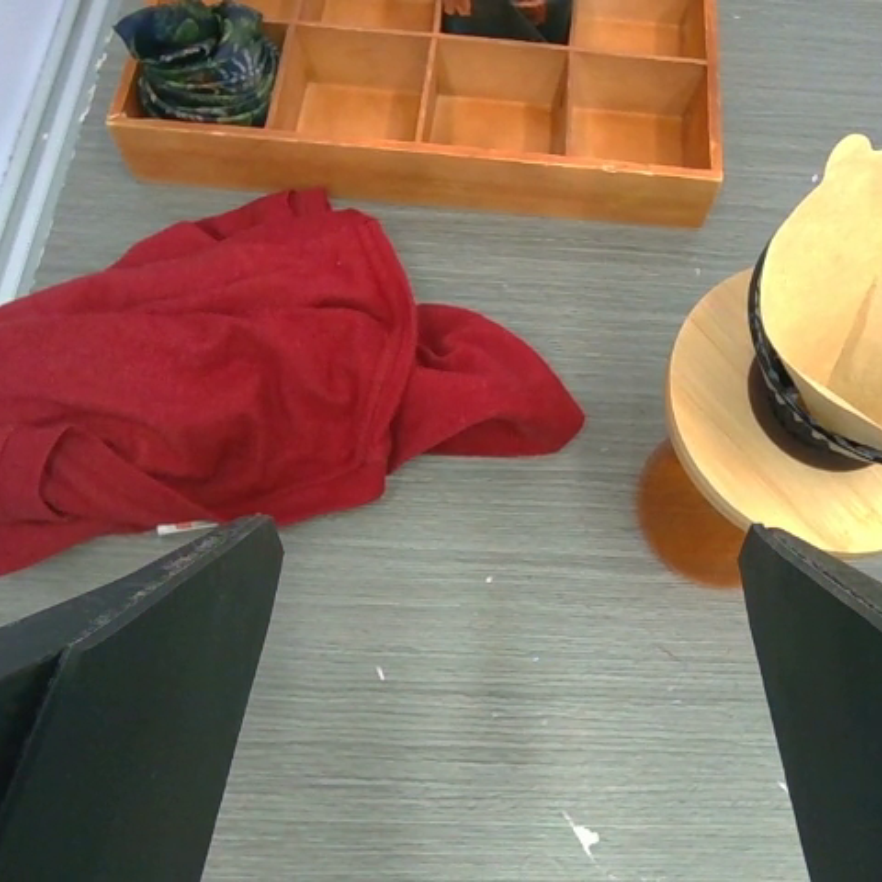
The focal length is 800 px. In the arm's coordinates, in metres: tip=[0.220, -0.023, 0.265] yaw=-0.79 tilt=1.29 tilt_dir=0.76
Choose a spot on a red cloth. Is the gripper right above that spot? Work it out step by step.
Red cloth: at (217, 384)
Where the gripper would land: (476, 695)
Gap right in the picture ≈ -0.128 m
Gap up in the picture ≈ 0.135 m
Picture right, in the arm's axes = (cos(yaw), sin(yaw)) = (cos(-0.79), sin(-0.79)) = (0.704, -0.710)
Picture up, in the arm's axes = (-sin(yaw), cos(yaw)) = (0.710, 0.704)
Move = gap right × picture right + gap up × picture up = -0.128 × (0.704, -0.710) + 0.135 × (0.710, 0.704) = (0.006, 0.186) m
Goal = tip + move = (0.220, -0.023) + (0.006, 0.186) = (0.226, 0.163) m
Distance to move = √(0.006² + 0.186²) = 0.186 m
Lined up (within 0.02 m)? 0.186 ≥ 0.02, so no
